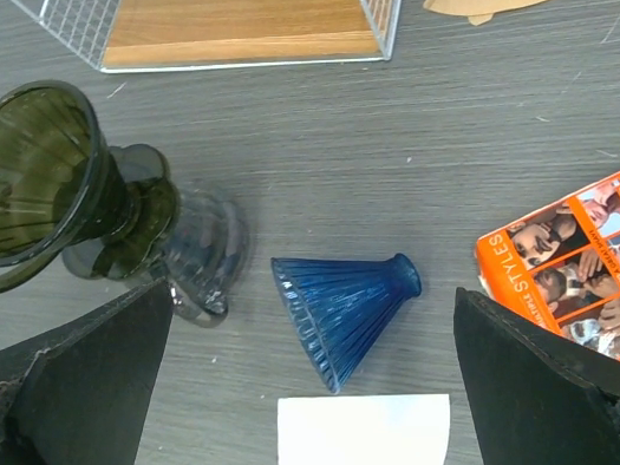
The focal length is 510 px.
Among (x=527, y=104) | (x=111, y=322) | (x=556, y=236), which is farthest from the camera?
(x=527, y=104)

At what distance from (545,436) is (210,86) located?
436mm

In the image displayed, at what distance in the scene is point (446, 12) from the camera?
1.316 feet

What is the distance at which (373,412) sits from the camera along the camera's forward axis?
338 mm

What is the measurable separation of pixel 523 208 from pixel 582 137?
0.203ft

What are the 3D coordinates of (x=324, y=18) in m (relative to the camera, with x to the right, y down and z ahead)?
(0.012, -0.179, 0.429)

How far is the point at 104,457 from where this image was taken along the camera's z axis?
10.7 centimetres

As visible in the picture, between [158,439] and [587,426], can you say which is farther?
[158,439]

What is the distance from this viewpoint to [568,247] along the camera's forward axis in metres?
0.30

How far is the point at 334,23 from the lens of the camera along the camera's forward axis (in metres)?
0.42

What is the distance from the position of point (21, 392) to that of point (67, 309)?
0.42 meters

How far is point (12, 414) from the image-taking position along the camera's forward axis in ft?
0.25

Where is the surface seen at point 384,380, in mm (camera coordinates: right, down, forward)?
(50, 100, 342)

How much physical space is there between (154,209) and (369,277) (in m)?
0.14

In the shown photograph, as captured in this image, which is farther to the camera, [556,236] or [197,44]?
[197,44]

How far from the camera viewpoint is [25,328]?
470mm

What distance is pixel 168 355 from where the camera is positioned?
408 millimetres

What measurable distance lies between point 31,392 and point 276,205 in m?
0.33

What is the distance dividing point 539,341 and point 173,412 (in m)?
0.35

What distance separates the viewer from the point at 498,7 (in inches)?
15.17

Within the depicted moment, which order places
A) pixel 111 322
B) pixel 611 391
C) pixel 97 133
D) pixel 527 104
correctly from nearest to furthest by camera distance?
pixel 611 391 < pixel 111 322 < pixel 97 133 < pixel 527 104

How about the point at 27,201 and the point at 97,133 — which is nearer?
the point at 97,133

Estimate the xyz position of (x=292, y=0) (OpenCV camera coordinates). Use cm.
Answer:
(-1.5, -20.2, 44.6)
